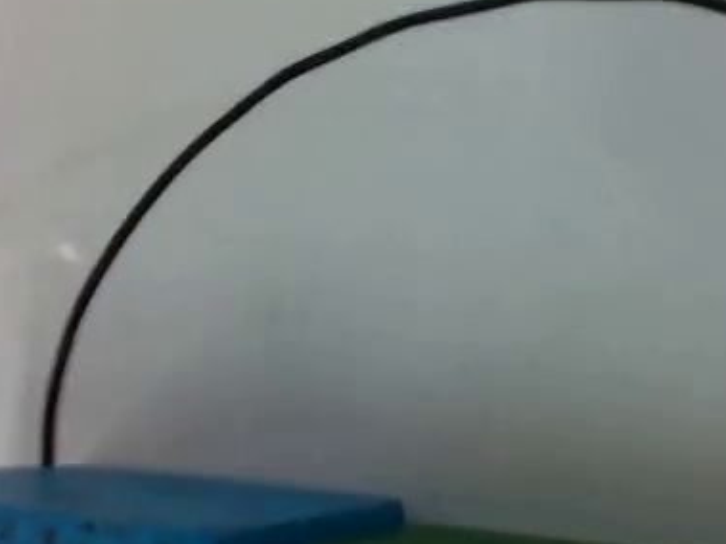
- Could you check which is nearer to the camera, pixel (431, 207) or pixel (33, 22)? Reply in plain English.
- The nearer to the camera, of pixel (431, 207) and pixel (33, 22), is pixel (431, 207).
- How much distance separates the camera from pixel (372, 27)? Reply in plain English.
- In camera coordinates, pixel (372, 27) has a depth of 15.6 cm.
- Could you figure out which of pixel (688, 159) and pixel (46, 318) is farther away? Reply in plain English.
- Of the pair pixel (688, 159) and pixel (46, 318), the one farther out is pixel (46, 318).
